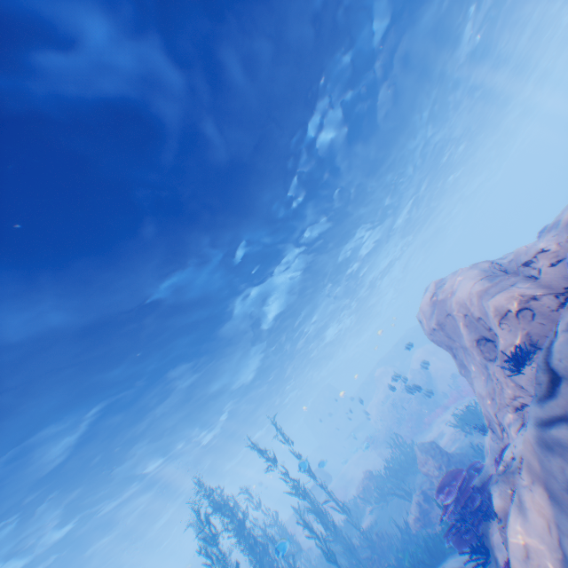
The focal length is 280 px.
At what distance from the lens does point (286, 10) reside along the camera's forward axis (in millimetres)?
7934

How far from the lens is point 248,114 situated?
29.7ft

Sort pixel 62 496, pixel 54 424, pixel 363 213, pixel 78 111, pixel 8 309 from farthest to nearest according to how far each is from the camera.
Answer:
pixel 363 213 → pixel 62 496 → pixel 54 424 → pixel 8 309 → pixel 78 111

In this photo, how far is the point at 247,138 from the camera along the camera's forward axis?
9547 mm

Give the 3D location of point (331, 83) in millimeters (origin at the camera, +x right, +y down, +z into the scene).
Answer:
(1808, -7619, 10812)

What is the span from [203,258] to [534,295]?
10.2 meters

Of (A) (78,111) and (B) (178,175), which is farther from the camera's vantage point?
(B) (178,175)

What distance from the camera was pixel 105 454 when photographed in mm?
14898

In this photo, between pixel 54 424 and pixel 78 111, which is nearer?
pixel 78 111

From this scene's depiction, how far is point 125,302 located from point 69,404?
16.1 feet

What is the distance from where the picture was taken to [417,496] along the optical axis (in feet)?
41.0

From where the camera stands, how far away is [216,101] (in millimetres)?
8055

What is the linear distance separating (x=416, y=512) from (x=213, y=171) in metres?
15.6

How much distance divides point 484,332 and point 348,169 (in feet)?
36.8

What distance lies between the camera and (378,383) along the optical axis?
3509cm

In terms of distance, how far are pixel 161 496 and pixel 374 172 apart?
32.5 meters

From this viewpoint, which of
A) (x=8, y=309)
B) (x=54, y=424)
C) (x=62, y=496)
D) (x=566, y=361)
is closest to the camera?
(x=566, y=361)

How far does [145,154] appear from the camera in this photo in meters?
7.52

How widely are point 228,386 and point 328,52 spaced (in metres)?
20.7

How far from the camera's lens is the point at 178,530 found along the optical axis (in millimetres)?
41500

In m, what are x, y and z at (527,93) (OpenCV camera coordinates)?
(30.80, -24.07, 35.91)

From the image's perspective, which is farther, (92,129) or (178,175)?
(178,175)

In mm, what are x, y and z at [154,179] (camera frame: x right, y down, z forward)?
(-3687, -2978, 8109)
